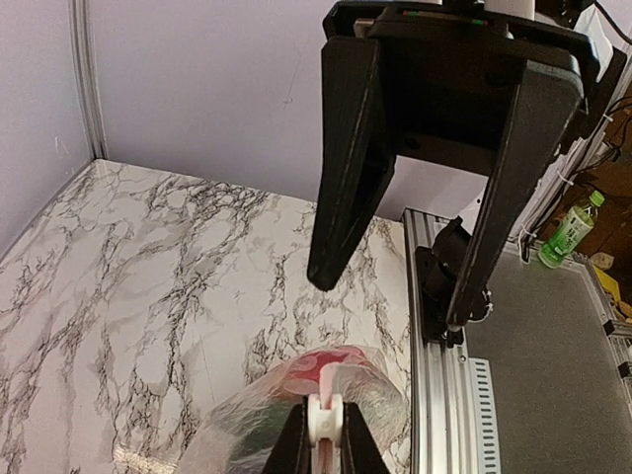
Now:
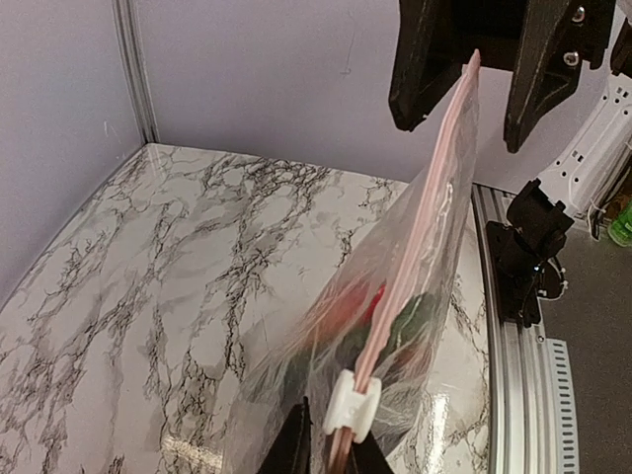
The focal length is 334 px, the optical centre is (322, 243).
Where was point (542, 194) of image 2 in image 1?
[464, 231]
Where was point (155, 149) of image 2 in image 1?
[103, 166]
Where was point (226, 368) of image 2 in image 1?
[169, 385]
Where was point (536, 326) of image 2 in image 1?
[459, 346]
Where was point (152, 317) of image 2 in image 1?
[100, 336]
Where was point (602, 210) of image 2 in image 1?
[533, 235]
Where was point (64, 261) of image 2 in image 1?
[16, 278]
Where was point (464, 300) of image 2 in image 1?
[390, 323]
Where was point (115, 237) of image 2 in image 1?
[64, 256]
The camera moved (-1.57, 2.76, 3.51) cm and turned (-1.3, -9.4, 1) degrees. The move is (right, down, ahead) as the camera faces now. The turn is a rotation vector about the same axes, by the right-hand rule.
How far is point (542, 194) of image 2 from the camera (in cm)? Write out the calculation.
In image 1: (464, 231)
Lens distortion: too large to triangulate
Depth by eye ≈ 35.5 cm
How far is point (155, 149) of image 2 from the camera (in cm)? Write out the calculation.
In image 1: (103, 166)
Lens distortion: too large to triangulate
Depth by eye ≈ 65.0 cm
